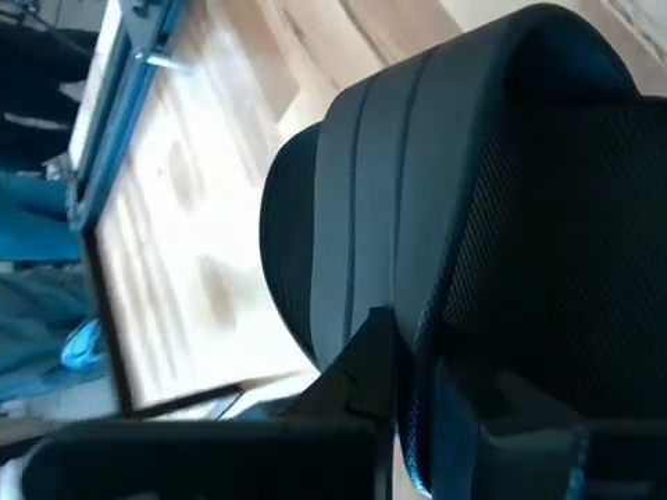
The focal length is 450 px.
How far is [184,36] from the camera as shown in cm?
42.1

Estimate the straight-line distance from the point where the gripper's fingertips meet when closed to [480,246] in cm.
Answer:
2.7

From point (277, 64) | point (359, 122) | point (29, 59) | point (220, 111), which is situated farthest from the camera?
point (29, 59)

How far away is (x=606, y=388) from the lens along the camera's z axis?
8.5 centimetres

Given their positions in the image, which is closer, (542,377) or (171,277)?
(542,377)

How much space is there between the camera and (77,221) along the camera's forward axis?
0.663 m

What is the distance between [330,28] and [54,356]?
152.4 cm

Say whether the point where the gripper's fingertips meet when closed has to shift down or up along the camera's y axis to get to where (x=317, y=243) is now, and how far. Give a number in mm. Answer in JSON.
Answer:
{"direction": "up", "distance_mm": 22}

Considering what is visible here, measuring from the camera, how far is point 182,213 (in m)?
0.437

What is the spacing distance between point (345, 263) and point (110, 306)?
0.589 metres

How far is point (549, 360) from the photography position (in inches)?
3.58

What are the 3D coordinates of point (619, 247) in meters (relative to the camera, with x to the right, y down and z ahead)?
(0.059, 0.000, 0.088)

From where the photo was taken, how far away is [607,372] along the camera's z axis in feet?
0.280

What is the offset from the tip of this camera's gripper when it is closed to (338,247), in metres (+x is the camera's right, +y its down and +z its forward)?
(-0.018, -0.021, 0.012)

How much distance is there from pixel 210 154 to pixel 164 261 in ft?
0.476

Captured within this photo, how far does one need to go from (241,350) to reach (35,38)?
2.805 meters

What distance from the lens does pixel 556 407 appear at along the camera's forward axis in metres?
0.059

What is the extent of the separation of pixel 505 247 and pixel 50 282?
1.737m

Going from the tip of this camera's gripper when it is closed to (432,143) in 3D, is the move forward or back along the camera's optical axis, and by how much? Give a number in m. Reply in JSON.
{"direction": "back", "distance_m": 0.019}

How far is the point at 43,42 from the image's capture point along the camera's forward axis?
2468 mm

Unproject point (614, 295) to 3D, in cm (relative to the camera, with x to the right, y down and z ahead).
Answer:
(5.7, 0.9, 8.7)

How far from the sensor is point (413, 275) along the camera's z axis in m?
0.092

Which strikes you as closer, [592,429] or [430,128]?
[592,429]

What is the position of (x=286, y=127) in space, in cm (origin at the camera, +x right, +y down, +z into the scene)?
(-3.0, -8.1, 30.2)

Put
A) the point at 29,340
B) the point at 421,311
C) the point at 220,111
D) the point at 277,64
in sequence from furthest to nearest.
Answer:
the point at 29,340
the point at 220,111
the point at 277,64
the point at 421,311

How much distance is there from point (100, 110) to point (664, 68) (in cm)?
58.8
